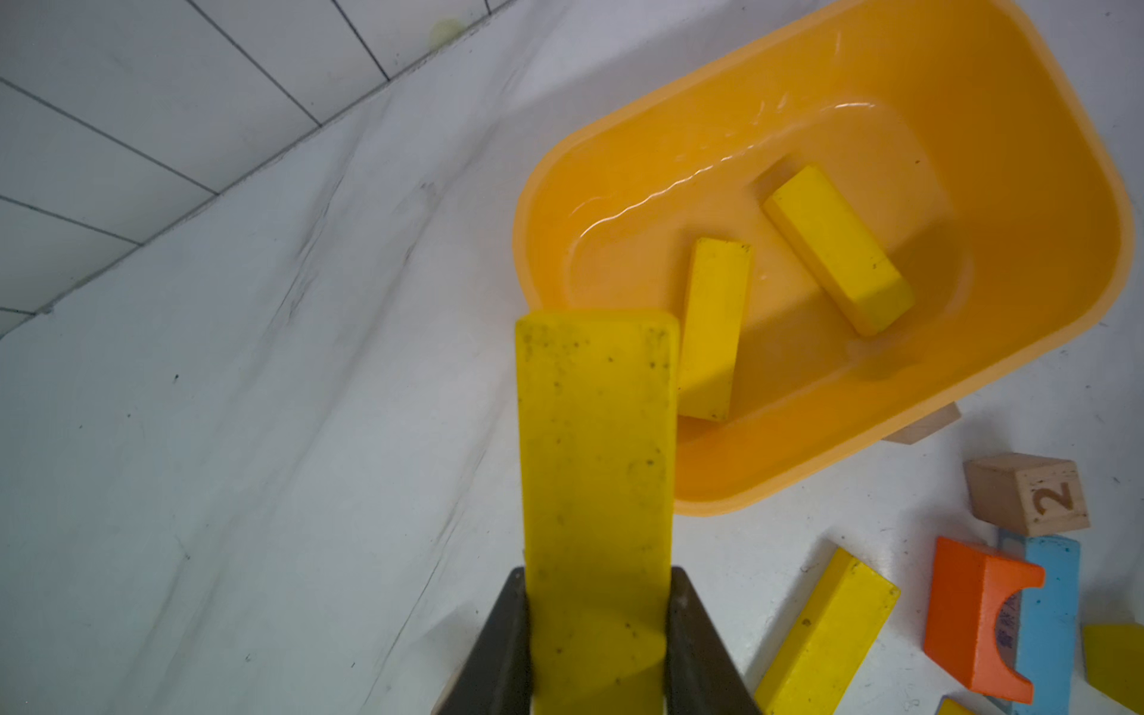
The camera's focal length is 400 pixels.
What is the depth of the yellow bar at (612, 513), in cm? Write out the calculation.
Actual span: about 2.7 cm
Edges: (524, 513), (672, 513)
Apparent span = 672 - 524 = 148 px
Distance from the camera = focal length * actual span / apparent span = 400 * 2.7 / 148 = 7.3 cm
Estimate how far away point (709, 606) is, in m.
0.22
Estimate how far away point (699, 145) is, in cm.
21.5
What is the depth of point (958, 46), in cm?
19.2
